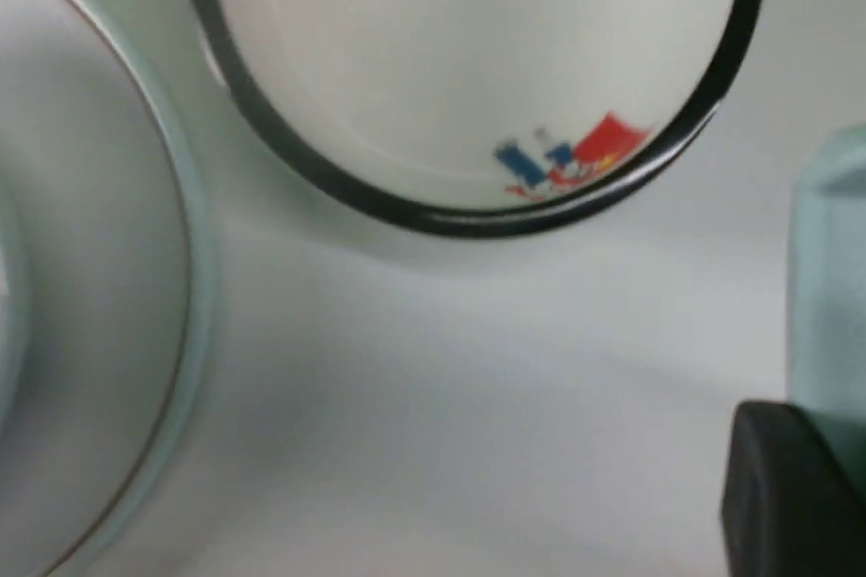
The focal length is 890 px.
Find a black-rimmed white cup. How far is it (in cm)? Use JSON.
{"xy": [480, 26], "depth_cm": 21.7}
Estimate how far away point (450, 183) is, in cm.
19.8
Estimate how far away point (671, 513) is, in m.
0.233
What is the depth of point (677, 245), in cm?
23.3
